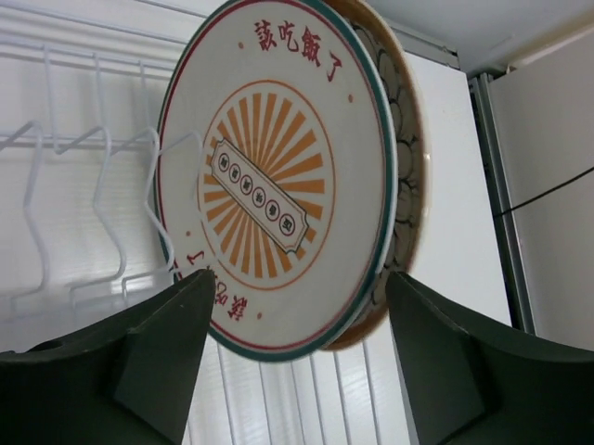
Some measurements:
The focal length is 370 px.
(1) Determine whether the brown plate at (406, 139) or the sunburst plate at (269, 176) is closer to the camera. Answer in JSON.
Solution: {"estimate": "brown plate"}
(2) Distance between point (90, 240) and the sunburst plate at (269, 176) please
I need it in m. Answer in JSON.
Solution: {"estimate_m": 0.149}
(3) Which of point (351, 69) or point (234, 25) is the shorter distance from the camera? Answer in JSON.
Solution: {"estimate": "point (351, 69)"}
(4) what is distance of point (90, 240) to the camera
I need it in m. Answer in JSON.
Solution: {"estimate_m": 0.256}
(5) So how far away from us is point (376, 313) in this picture? I need it in m. Answer in JSON.
Solution: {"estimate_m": 0.153}
(6) Compare the depth of point (42, 171) and point (289, 345); which is closer to the camera? Answer in JSON.
Solution: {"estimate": "point (289, 345)"}
(7) Camera distance of point (289, 51)? I need it in m. Answer in JSON.
Solution: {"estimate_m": 0.180}
